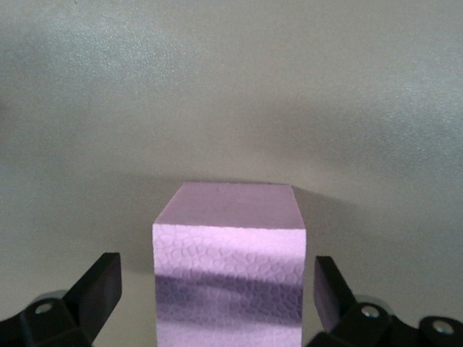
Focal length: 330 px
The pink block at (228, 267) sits 0.042 m from the gripper's fingertips.
